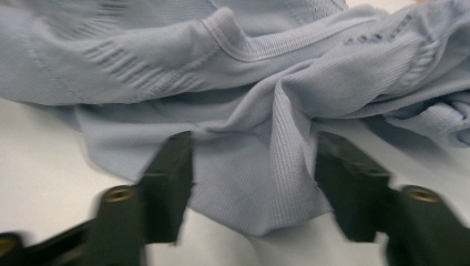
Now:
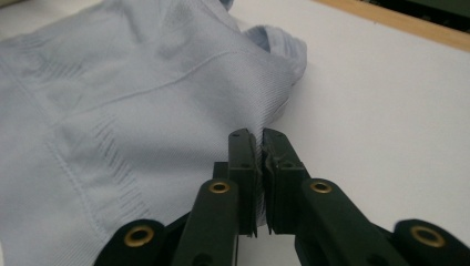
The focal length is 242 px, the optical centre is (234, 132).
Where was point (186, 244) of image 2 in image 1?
on the gripper
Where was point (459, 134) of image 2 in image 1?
out of view
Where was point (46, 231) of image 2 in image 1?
hidden
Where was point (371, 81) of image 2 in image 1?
out of view
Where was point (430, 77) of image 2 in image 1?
out of view
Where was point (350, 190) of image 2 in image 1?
out of view
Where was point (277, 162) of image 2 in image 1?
on the gripper
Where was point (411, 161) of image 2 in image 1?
out of view
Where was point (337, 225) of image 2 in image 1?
on the gripper
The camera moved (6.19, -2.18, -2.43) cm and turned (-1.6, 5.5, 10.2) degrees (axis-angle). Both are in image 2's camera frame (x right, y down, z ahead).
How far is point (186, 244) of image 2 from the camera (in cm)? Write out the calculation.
Same point in image 1: it moves with the camera, so can't triangulate
Depth by eye ~ 5.6 cm
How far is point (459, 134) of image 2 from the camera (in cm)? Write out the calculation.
Same point in image 1: out of view, so can't triangulate
Depth by eye ~ 21.2 cm
